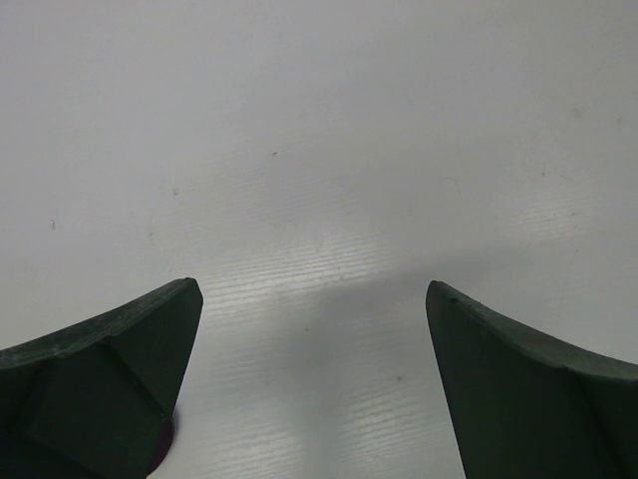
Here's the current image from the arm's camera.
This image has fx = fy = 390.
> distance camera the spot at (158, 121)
Maybe 11.3 inches.
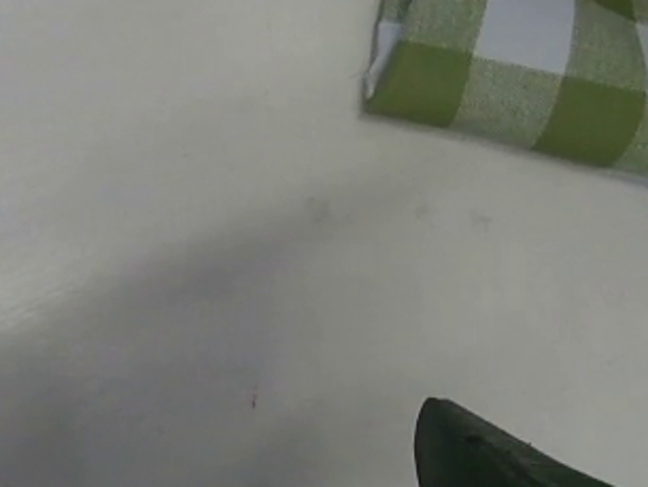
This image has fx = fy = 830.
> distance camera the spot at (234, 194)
Maybe 8.3 inches.
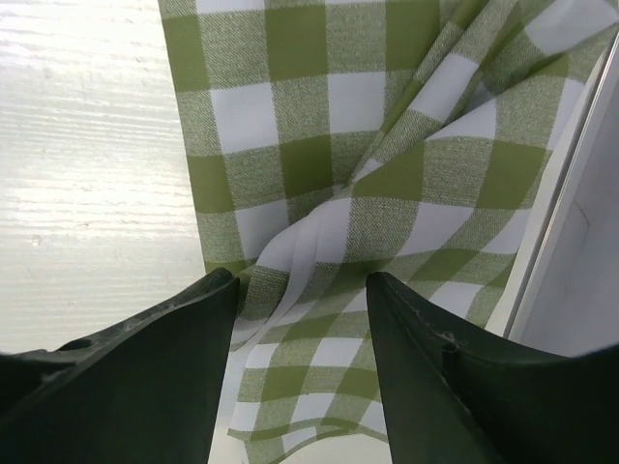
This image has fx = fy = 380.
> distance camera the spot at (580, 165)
Maybe 8.0 inches.
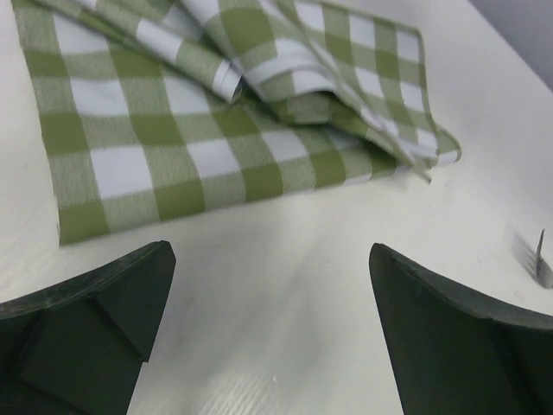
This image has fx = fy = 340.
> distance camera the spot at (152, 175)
Maybe 7.3 inches.
